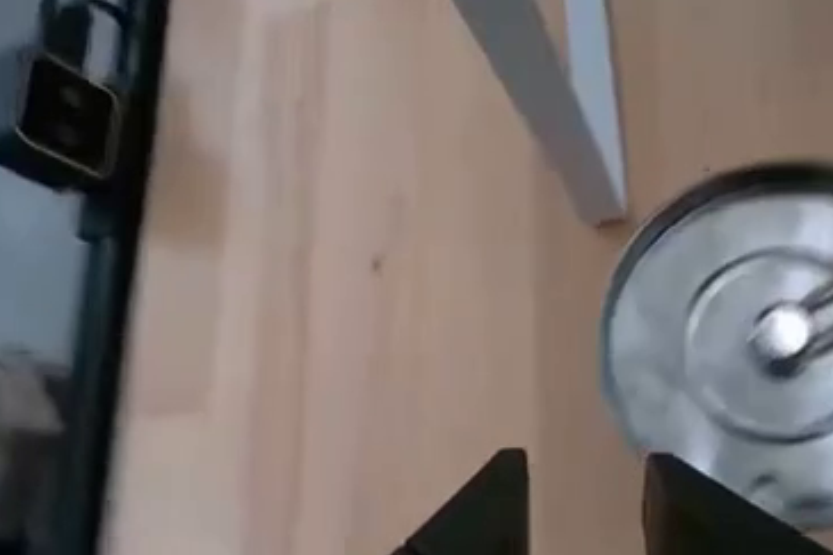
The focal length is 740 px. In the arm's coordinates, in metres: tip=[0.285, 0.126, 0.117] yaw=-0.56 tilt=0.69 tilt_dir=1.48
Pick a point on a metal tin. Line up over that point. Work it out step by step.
Metal tin: pixel (772, 224)
Spot straight below the gripper: (702, 518)
Gap right in the picture ≈ 0.028 m
Gap up in the picture ≈ 0.057 m
Picture right, in the arm's axes = (cos(yaw), sin(yaw)) = (cos(-0.56), sin(-0.56)) = (0.847, -0.531)
Picture up, in the arm's axes = (-sin(yaw), cos(yaw)) = (0.531, 0.847)
Move = gap right × picture right + gap up × picture up = 0.028 × (0.847, -0.531) + 0.057 × (0.531, 0.847) = (0.054, 0.033) m
Target = tip + move = (0.285, 0.126) + (0.054, 0.033) = (0.339, 0.159) m
Length of the move = √(0.054² + 0.033²) = 0.063 m
Lined up to begin with (within 0.02 m)? 0.063 ≥ 0.02, so no
